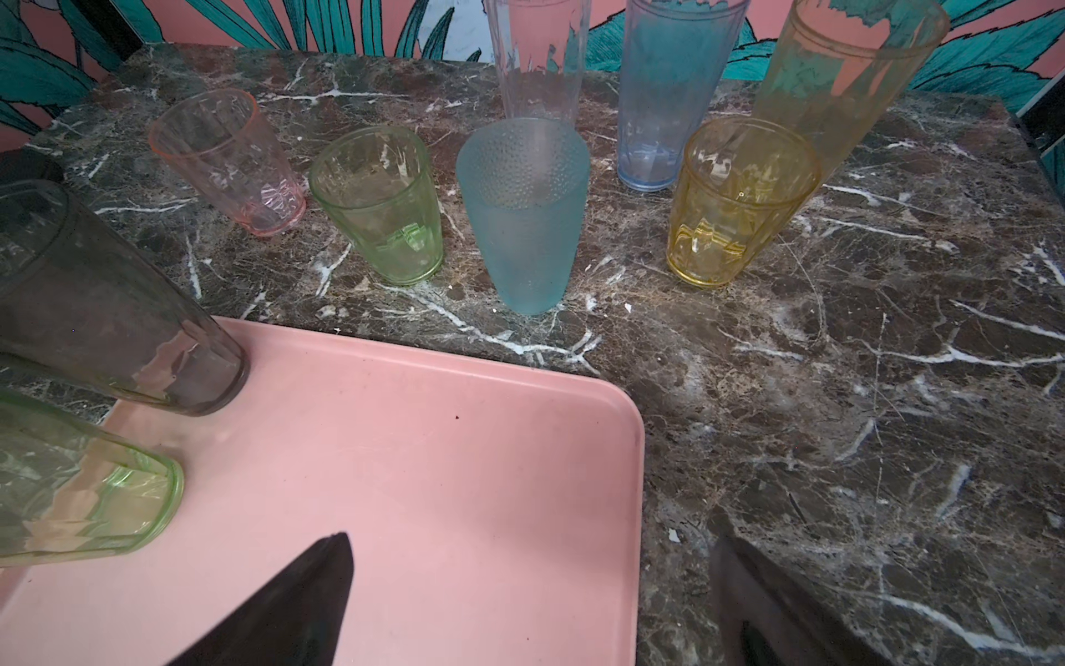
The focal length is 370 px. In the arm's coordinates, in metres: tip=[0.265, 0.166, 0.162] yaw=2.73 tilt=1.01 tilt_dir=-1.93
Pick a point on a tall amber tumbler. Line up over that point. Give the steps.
Tall amber tumbler: pixel (852, 51)
Spot straight below the gripper: (544, 574)
Error right in the image ≈ 0.186 m
Error up in the image ≈ 0.235 m
Image right, in the arm's axes = (cos(yaw), sin(yaw)) = (cos(2.73), sin(2.73)) = (-0.916, 0.400)
Image up, in the arm's axes = (-sin(yaw), cos(yaw)) = (-0.400, -0.916)
Move = error right × image right + error up × image up = 0.186 × (-0.916, 0.400) + 0.235 × (-0.400, -0.916) = (-0.264, -0.141) m
Goal = tip + move = (0.265, 0.166) + (-0.264, -0.141) = (0.001, 0.025) m
Distance to move = √((-0.264)² + (-0.141)²) = 0.299 m
Lined up before the move (within 0.02 m)? 0.299 ≥ 0.02, so no
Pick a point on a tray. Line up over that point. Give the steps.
Tray: pixel (471, 465)
Spot straight below the gripper: (544, 574)
Error right in the image ≈ -0.047 m
Error up in the image ≈ 0.060 m
Image right, in the arm's axes = (cos(yaw), sin(yaw)) = (cos(2.73), sin(2.73)) = (-0.916, 0.400)
Image up, in the arm's axes = (-sin(yaw), cos(yaw)) = (-0.400, -0.916)
Move = error right × image right + error up × image up = -0.047 × (-0.916, 0.400) + 0.060 × (-0.400, -0.916) = (0.019, -0.074) m
Goal = tip + move = (0.265, 0.166) + (0.019, -0.074) = (0.284, 0.092) m
Distance to move = √(0.019² + (-0.074)²) = 0.076 m
Lined up before the move (within 0.02 m)? 0.076 ≥ 0.02, so no
